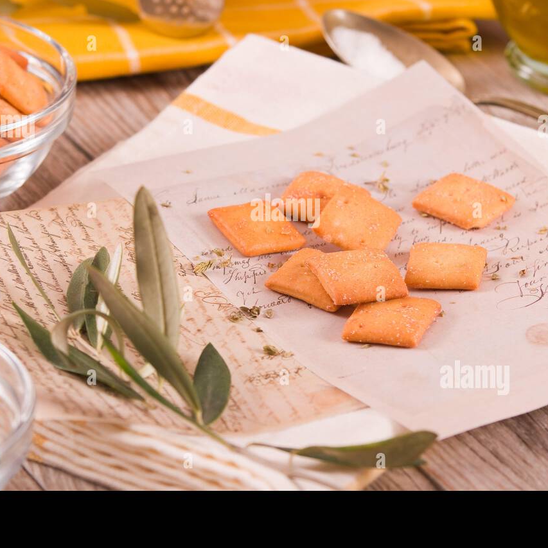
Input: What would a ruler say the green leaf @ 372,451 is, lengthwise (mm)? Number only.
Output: 48
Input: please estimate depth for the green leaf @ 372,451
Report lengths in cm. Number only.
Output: 39.9
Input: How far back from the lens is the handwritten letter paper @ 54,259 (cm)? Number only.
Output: 47.7
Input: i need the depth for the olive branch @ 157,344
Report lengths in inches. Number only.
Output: 16.0
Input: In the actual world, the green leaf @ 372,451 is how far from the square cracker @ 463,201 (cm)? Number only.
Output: 13.7
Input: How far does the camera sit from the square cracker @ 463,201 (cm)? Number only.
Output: 51.0
